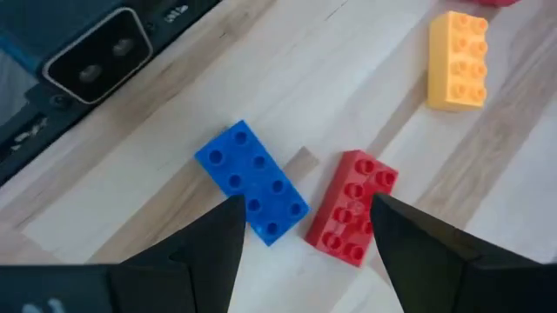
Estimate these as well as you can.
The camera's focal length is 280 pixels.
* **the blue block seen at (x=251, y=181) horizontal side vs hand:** left
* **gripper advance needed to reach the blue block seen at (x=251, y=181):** 3.9 centimeters
